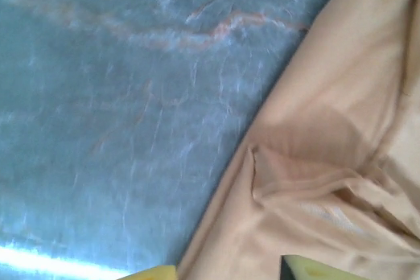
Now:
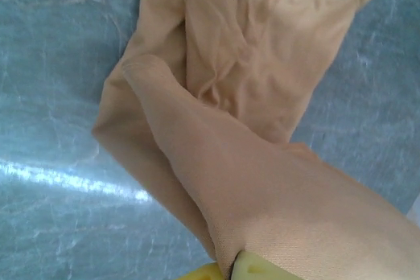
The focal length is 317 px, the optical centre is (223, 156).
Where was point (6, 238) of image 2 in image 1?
out of view
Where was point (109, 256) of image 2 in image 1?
out of view
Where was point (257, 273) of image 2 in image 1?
on the gripper
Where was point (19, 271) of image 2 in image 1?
out of view
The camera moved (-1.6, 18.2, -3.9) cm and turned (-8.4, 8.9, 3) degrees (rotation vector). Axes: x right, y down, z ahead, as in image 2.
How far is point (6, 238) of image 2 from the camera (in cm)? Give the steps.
In image 1: out of view, so can't triangulate
Depth ≈ 24.8 cm
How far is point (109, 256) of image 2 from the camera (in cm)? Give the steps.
In image 1: out of view, so can't triangulate
Depth ≈ 30.3 cm
